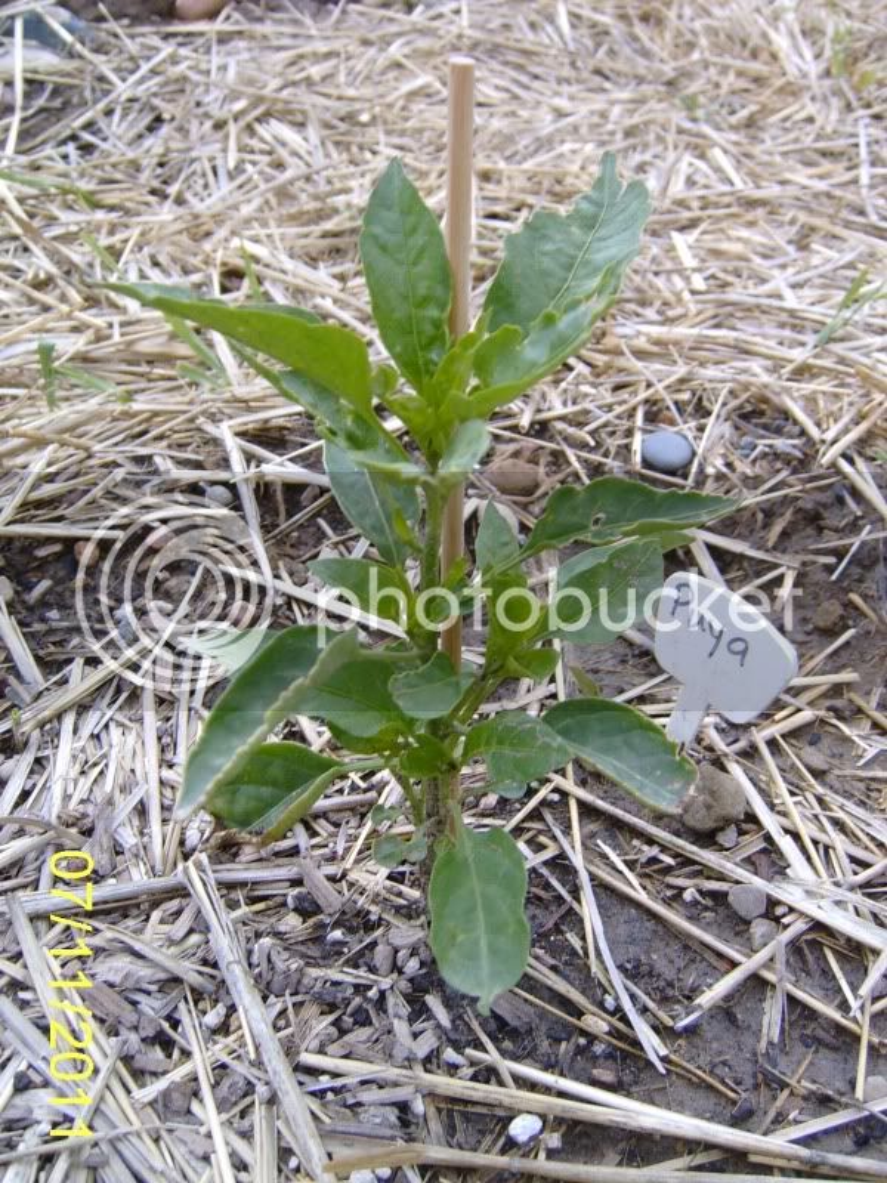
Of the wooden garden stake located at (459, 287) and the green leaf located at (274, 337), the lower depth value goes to the green leaf.
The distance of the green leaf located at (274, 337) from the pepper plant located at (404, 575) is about 0.104 m.
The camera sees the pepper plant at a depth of 0.500 m.
